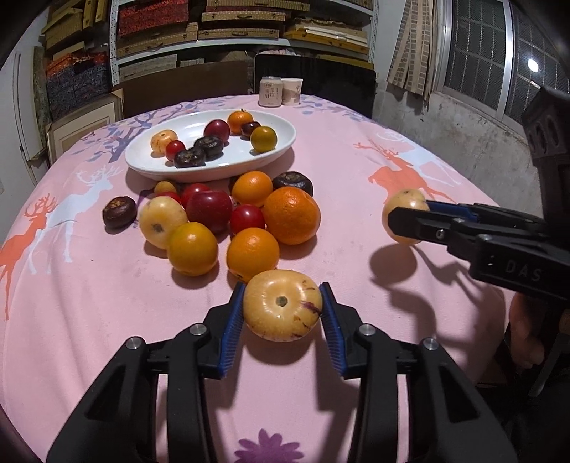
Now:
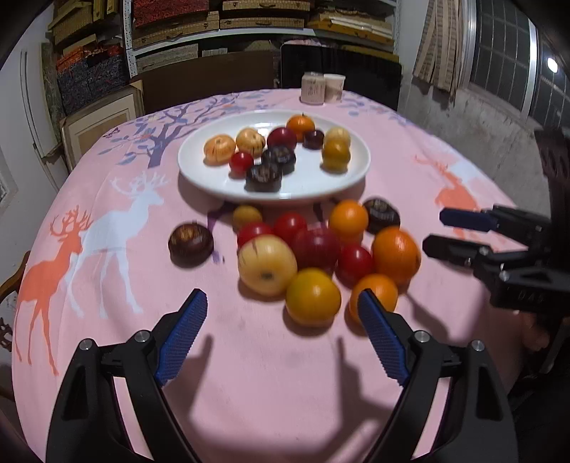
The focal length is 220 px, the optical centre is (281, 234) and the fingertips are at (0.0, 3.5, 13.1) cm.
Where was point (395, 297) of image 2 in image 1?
[277, 250]
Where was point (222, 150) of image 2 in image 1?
[164, 142]
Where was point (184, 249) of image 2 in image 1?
[111, 215]
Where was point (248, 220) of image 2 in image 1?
[162, 191]
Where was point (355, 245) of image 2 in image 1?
[248, 206]
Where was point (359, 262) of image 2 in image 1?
[248, 219]
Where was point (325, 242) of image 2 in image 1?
[214, 201]
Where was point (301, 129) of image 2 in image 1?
[239, 123]
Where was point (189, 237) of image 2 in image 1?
[117, 206]
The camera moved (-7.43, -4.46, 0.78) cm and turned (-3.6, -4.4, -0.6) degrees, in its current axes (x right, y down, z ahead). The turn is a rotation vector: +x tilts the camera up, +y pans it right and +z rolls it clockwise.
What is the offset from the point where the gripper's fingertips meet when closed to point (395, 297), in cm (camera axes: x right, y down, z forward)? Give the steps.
Same point in image 1: (277, 250)
Lens distortion: too large to triangulate
Estimated depth ≈ 13.7 cm
Right of the camera ≈ 8.1 cm
Down from the camera ≈ 4.5 cm
From the fingertips = (right, down, depth) - fingertips = (8.1, 4.5, 13.7) - (0.0, 3.5, 13.1) = (8.1, 1.0, 0.6) cm
If I closed now, would that point be between the fingertips? no
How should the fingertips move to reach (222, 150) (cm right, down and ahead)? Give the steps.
Same point in image 1: (164, 142)
Lens distortion: too large to triangulate
Estimated depth ≈ 26.1 cm
Right of the camera ≈ -7.7 cm
Down from the camera ≈ -10.9 cm
From the fingertips = (right, down, depth) - fingertips = (-7.7, -10.9, 26.1) - (0.0, 3.5, 13.1) = (-7.7, -14.4, 13.0) cm
If I closed now, would that point be between the fingertips? no
